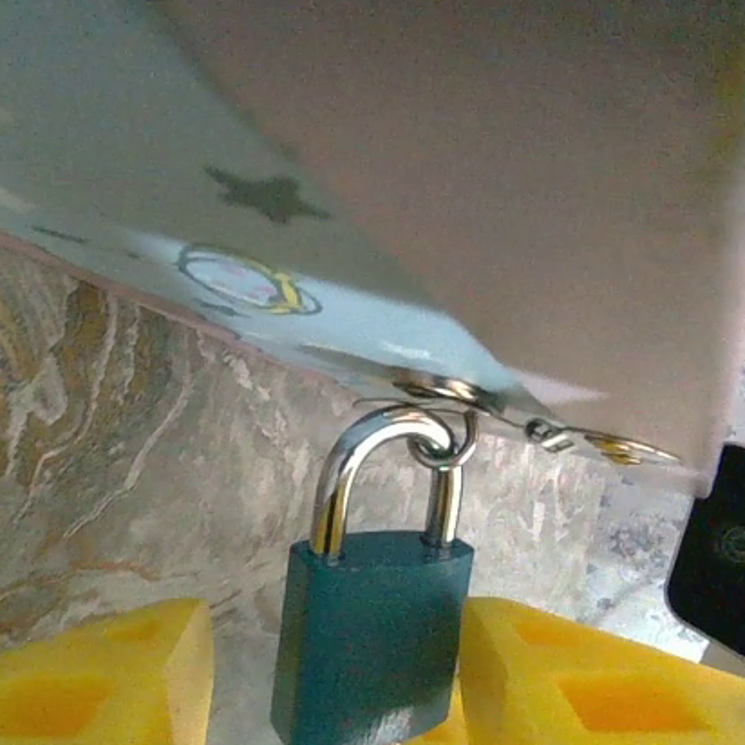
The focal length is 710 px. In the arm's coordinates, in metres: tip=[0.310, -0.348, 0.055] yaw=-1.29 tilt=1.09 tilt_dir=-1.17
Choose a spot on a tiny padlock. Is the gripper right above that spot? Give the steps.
Tiny padlock: pixel (371, 639)
Spot straight below the gripper: (327, 630)
Gap right in the picture: about -0.006 m (measured in the arm's xy plane; from this camera angle, the point appears right of the landing spot)
Gap up in the picture: about 0.006 m
Picture right, in the arm's axes = (cos(yaw), sin(yaw)) = (cos(-1.29), sin(-1.29)) = (0.277, -0.961)
Picture up, in the arm's axes = (-sin(yaw), cos(yaw)) = (0.961, 0.277)
Move = gap right * picture right + gap up * picture up = -0.006 * (0.277, -0.961) + 0.006 * (0.961, 0.277) = (0.004, 0.007) m
Goal = tip + move = (0.310, -0.348) + (0.004, 0.007) = (0.314, -0.341) m
Length of the move = sqrt(0.004^2 + 0.007^2) = 0.008 m
Lined up (within 0.02 m)? 0.008 < 0.02, so yes
